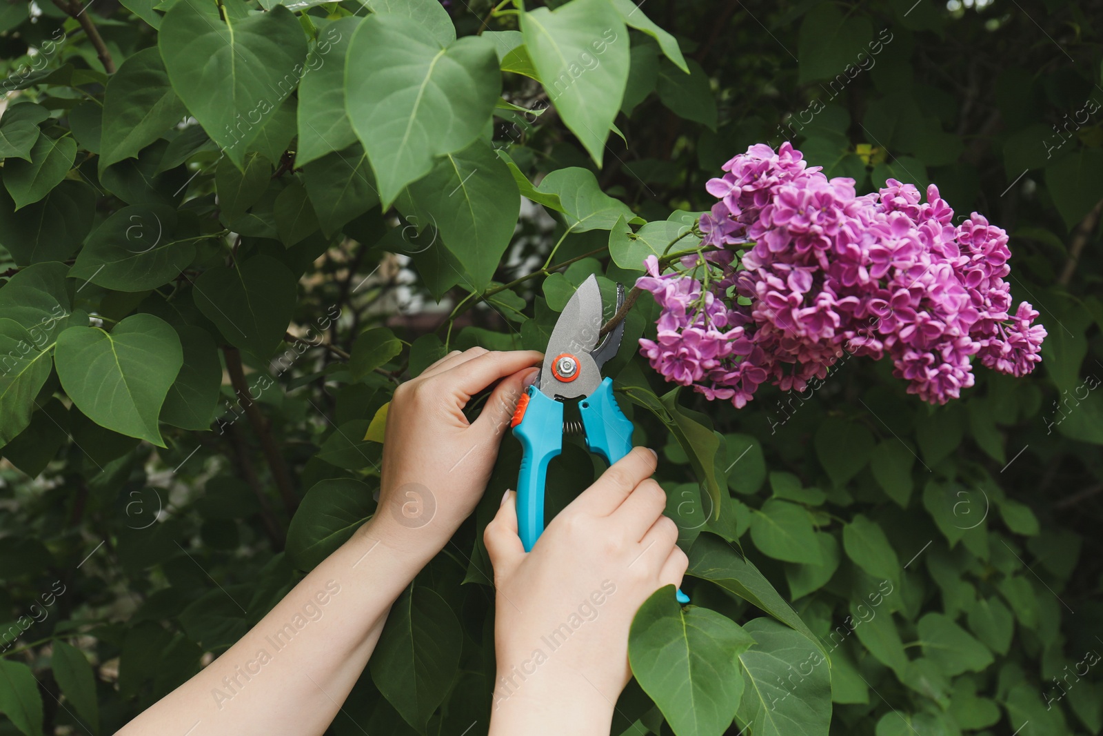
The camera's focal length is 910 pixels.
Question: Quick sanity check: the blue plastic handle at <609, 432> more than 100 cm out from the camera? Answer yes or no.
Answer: no

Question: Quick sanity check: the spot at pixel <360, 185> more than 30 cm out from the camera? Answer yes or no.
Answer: yes

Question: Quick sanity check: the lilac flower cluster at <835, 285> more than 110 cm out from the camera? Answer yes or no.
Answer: no

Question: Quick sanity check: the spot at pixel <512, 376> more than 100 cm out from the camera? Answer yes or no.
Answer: no

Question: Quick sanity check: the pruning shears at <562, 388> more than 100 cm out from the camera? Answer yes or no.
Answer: no

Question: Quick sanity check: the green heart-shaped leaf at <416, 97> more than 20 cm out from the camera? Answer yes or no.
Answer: yes

